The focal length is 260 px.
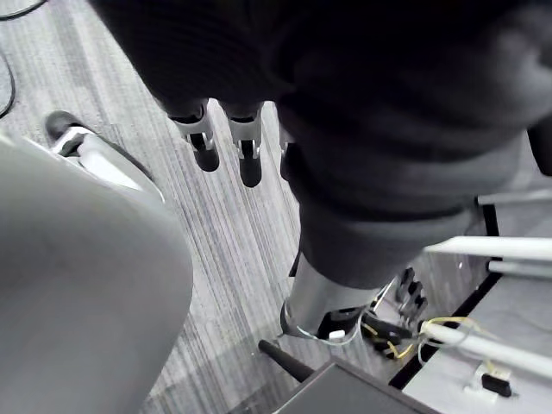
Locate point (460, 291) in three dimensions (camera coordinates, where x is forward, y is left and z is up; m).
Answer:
(1.287, -0.867, -0.371)

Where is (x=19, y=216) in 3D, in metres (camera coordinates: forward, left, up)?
(0.098, 0.099, 0.000)

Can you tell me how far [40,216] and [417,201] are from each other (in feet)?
0.446

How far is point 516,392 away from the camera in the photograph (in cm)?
80.0

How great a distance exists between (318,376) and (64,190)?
508 mm

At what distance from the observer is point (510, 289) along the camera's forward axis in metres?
1.268

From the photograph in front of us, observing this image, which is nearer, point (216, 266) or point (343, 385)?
point (343, 385)

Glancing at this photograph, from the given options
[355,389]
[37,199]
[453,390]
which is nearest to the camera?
[37,199]

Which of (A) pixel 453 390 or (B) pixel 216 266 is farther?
(A) pixel 453 390

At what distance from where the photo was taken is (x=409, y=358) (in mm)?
1023

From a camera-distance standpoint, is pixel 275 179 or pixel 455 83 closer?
pixel 455 83

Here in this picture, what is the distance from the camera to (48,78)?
479 millimetres

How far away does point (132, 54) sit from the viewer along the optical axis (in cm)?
7.4

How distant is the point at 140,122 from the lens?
1.831 ft

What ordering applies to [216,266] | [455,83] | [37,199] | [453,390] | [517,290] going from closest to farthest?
[455,83], [37,199], [216,266], [453,390], [517,290]

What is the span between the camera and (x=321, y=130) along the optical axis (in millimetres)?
61

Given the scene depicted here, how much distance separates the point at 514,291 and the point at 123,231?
5.469ft

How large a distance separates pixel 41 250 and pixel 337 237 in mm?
116

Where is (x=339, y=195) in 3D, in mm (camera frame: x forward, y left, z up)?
(69, -15, 6)

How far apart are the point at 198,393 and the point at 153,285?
62.2 centimetres

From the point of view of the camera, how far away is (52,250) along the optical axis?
10.8cm

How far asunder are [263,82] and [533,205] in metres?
1.678

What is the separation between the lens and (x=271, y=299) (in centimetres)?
73.1
